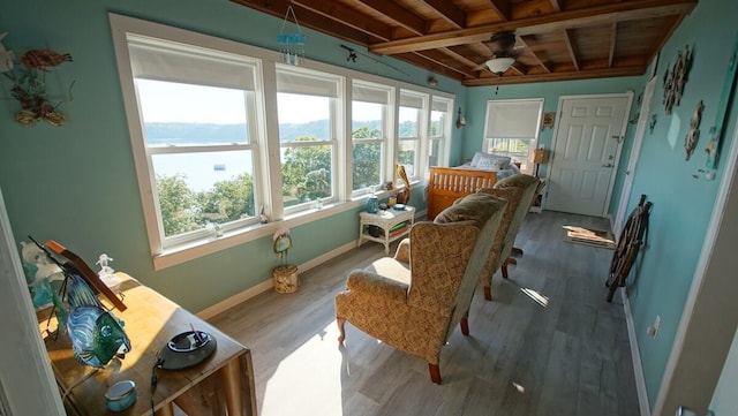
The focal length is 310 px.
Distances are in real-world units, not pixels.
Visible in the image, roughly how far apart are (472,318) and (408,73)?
3344 millimetres

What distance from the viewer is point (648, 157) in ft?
10.1

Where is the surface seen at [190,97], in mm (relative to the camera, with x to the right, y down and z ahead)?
(-1249, -776, 2199)

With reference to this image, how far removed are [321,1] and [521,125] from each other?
15.4 feet

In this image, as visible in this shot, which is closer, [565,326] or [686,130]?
[686,130]

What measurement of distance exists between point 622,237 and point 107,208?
4.03 metres

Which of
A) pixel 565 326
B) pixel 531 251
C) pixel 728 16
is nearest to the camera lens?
pixel 728 16

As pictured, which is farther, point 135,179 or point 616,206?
point 616,206

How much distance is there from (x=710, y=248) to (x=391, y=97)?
3.46 m

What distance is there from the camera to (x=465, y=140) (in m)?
6.54

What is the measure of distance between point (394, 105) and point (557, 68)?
316 cm

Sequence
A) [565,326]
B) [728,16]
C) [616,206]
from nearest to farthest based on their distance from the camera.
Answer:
[728,16]
[565,326]
[616,206]

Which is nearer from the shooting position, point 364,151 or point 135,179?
point 135,179

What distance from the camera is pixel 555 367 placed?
2.02 metres

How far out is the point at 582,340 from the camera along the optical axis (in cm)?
228

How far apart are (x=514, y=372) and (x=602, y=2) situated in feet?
9.09

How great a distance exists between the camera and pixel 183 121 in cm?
219

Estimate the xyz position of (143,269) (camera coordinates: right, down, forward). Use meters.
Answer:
(-1.48, 0.40, 2.06)

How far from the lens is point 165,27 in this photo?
1.92 m

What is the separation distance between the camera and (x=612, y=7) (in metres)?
2.38

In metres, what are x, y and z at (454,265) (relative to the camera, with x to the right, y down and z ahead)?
(0.43, 0.29, 1.55)

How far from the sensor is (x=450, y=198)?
16.2 ft

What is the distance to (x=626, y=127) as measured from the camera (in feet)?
16.6
